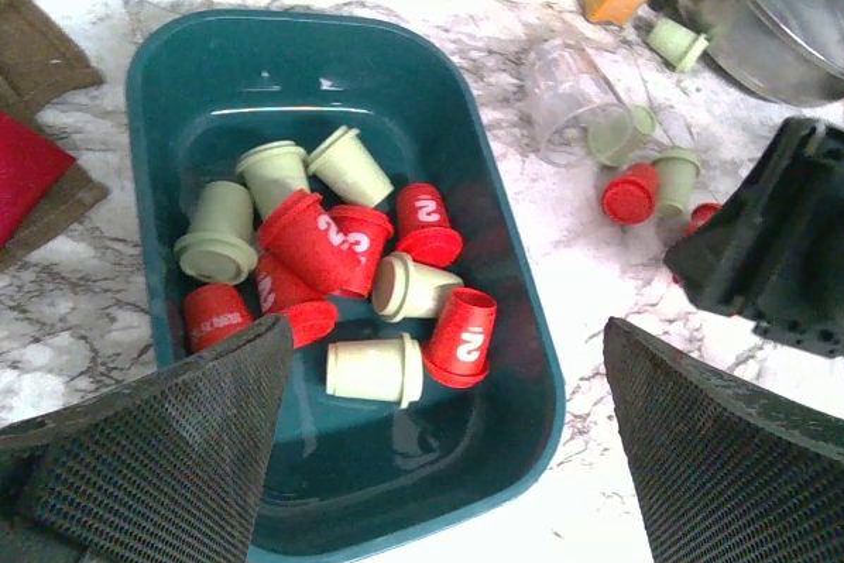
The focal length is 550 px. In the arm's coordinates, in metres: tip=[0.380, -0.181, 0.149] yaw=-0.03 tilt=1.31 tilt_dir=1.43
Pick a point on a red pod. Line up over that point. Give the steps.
Red pod: at (428, 237)
Where the gripper would land: (326, 405)
Offset right in the image ~ 0.040 m
Offset up in the image ~ 0.084 m
Image right, in the arm's axes = (cos(yaw), sin(yaw)) = (cos(-0.03), sin(-0.03)) = (1.000, -0.030)
Image up, in the arm's axes = (-sin(yaw), cos(yaw)) = (0.030, 1.000)
Move = offset right * image right + offset up * image up = 0.040 * (1.000, -0.030) + 0.084 * (0.030, 1.000) = (0.043, 0.083) m
Goal = tip + move = (0.380, -0.181) + (0.043, 0.083) = (0.423, -0.098) m
Length of the move = sqrt(0.043**2 + 0.083**2) = 0.093 m
Lined up to begin with (within 0.02 m)? 0.093 >= 0.02, so no
